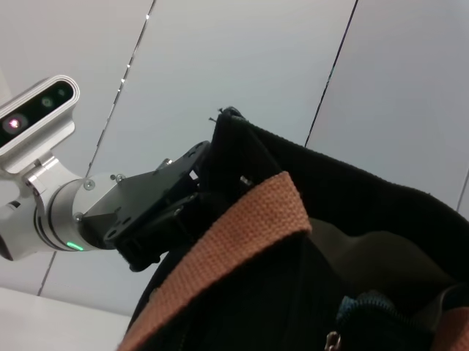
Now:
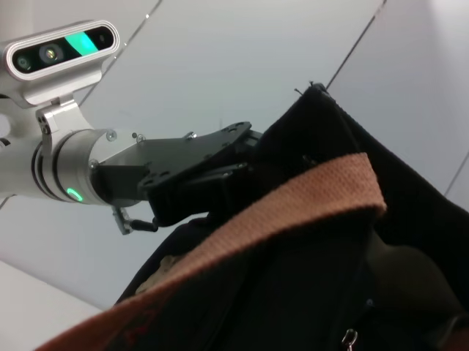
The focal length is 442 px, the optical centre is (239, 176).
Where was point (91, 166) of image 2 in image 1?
[77, 219]
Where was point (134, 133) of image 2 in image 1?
[112, 175]
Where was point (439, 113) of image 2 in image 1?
[458, 48]
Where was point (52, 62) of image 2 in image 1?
[18, 131]
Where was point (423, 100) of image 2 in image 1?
[439, 38]
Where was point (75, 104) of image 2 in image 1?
[56, 160]
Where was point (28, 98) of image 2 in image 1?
[8, 169]
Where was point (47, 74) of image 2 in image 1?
[16, 144]
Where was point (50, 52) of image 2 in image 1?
[14, 122]
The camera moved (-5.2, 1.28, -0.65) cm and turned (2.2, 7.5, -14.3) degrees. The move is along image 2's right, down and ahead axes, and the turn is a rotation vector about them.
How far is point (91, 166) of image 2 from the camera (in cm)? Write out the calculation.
Same point in image 1: (77, 219)
Lens distortion: small
Without the rotation = (77, 219) rotated by (-2.2, -7.5, 14.3) degrees = (-1, 188)
Disparity in x = -1 - 91 = -92 px
Pixels from centre = -1 - 239 = -240 px
Depth = (focal length * move right - pixels from centre * move ahead) / disparity = (442 * (-5.2) - (-240) * (-0.65)) / (-92) = (-2298.4 - 156) / (-92) = -2454.4 / (-92) = 26.7 cm
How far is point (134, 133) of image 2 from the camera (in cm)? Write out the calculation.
Same point in image 1: (112, 175)
Lens distortion: small
Without the rotation = (112, 175) rotated by (-2.2, -7.5, 14.3) degrees = (50, 152)
Disparity in x = 50 - 134 = -84 px
Pixels from centre = 50 - 239 = -189 px
Depth = (focal length * move right - pixels from centre * move ahead) / disparity = (442 * (-5.2) - (-189) * (-0.65)) / (-84) = (-2298.4 - 122.85) / (-84) = -2421.25 / (-84) = 28.8 cm
